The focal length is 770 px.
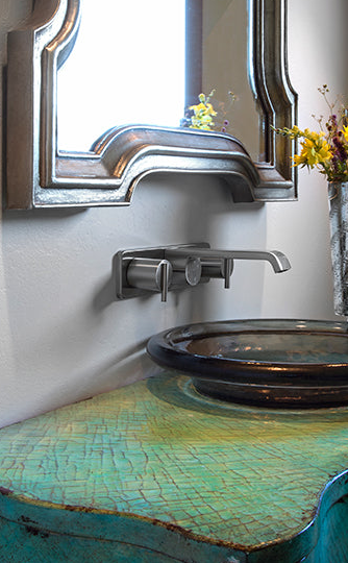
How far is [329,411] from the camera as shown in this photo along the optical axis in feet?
3.18

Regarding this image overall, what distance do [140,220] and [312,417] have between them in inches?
15.9

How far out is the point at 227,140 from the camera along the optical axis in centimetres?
130

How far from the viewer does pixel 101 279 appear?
3.56 feet

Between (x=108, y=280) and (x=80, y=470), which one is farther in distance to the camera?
(x=108, y=280)

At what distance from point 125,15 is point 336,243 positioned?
0.65 metres

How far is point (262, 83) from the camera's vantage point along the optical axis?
1.43 meters

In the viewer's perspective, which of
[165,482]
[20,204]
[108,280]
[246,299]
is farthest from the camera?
[246,299]

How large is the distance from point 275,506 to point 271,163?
3.03 feet

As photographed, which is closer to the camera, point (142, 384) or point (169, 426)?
point (169, 426)

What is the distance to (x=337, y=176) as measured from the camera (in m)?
1.50

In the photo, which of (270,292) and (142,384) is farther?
(270,292)

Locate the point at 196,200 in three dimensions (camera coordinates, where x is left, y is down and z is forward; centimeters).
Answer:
(-4, -14, 131)

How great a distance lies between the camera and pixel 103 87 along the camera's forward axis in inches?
41.2

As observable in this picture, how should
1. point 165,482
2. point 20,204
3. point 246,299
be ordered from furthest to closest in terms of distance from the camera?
point 246,299
point 20,204
point 165,482

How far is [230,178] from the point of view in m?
1.35

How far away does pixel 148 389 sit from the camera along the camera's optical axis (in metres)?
1.11

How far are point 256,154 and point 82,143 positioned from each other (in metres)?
0.52

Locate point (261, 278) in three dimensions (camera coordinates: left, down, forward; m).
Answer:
(-0.17, -0.01, 1.51)

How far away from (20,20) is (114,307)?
41 cm

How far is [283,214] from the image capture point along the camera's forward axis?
5.25 ft

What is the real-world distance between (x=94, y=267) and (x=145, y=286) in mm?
79

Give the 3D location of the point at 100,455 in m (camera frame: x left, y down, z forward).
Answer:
(0.08, 0.18, 0.82)
